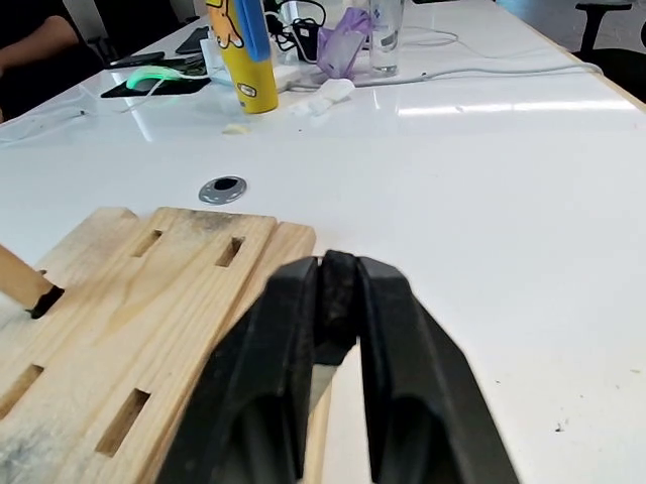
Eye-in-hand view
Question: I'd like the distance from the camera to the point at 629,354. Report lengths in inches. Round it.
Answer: 8

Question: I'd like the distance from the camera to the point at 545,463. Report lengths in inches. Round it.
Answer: 6

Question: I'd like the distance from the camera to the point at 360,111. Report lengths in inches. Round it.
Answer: 19

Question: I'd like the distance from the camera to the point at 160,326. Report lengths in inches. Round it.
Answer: 8

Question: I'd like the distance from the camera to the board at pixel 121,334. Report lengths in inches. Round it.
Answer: 8

